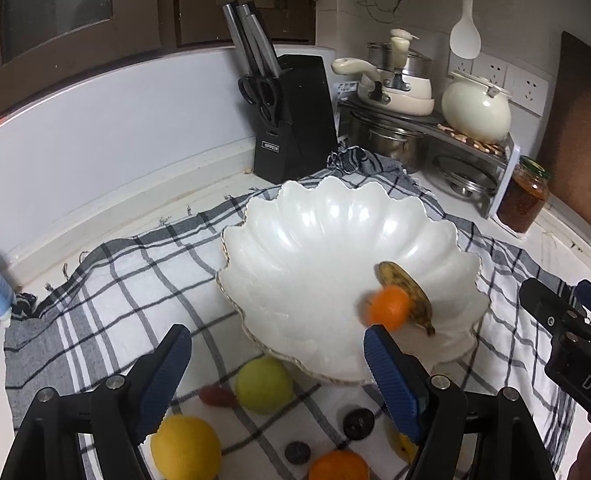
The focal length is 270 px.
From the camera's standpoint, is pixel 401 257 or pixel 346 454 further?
pixel 401 257

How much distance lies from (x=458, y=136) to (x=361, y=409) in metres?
0.492

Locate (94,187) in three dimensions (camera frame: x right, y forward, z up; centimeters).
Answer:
(-31.2, 33.4, 8.8)

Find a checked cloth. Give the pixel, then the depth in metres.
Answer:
(113, 274), 0.303 metres

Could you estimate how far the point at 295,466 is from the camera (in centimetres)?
16.3

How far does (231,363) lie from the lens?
0.235 metres

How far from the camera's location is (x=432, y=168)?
0.599m

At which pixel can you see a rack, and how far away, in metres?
(434,129), 0.457 metres

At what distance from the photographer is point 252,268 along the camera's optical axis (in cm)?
29.0

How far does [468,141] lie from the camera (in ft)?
1.368

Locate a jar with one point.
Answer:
(522,195)

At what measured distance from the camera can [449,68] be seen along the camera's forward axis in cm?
48.7

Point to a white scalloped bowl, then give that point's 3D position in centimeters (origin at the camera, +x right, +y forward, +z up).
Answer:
(325, 239), at (3.9, 35.9, 0.1)

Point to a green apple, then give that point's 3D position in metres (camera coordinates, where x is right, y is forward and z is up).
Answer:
(263, 384), at (-0.023, 0.185, -0.111)

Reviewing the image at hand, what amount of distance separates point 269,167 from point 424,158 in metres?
0.362

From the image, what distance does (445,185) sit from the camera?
546 mm

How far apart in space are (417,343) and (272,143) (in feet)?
1.248

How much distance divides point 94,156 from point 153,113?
0.113 meters

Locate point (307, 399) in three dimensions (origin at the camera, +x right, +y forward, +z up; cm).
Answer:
(1.3, 21.1, -14.2)

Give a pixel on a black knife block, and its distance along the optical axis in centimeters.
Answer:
(296, 121), 41.2 centimeters

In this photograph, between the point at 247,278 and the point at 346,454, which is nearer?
the point at 346,454

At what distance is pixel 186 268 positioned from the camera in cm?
32.2
